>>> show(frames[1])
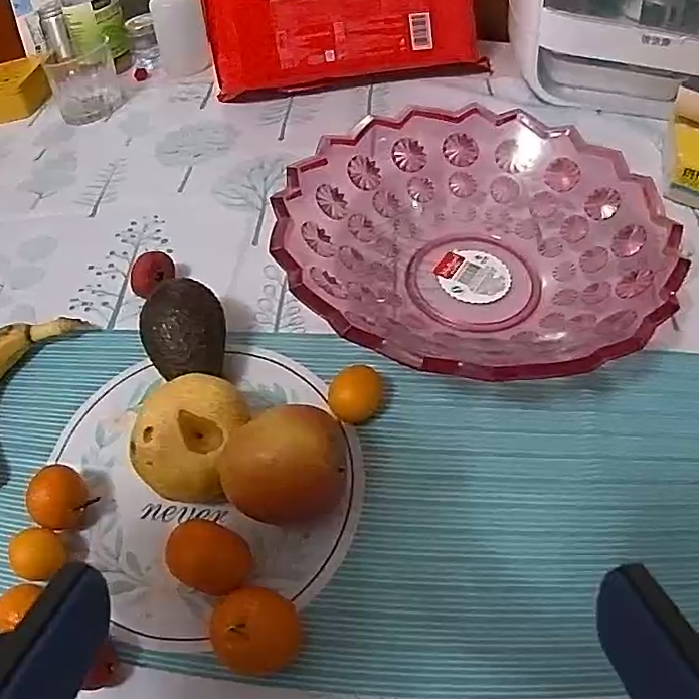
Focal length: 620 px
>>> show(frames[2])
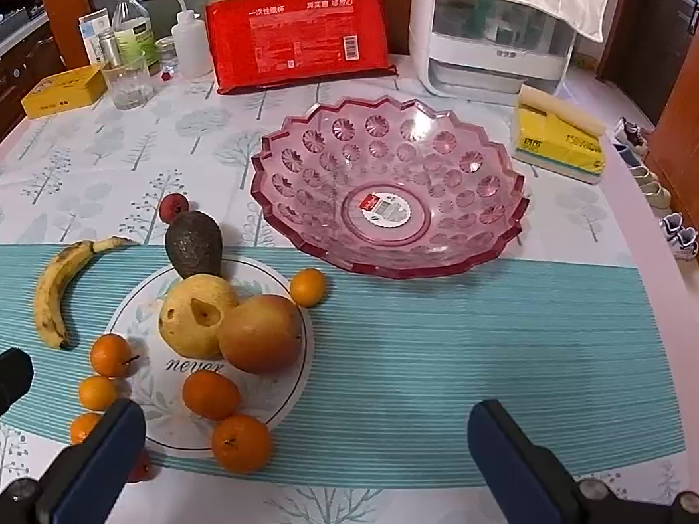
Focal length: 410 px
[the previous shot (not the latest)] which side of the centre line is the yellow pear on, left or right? left
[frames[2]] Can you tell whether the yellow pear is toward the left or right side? left
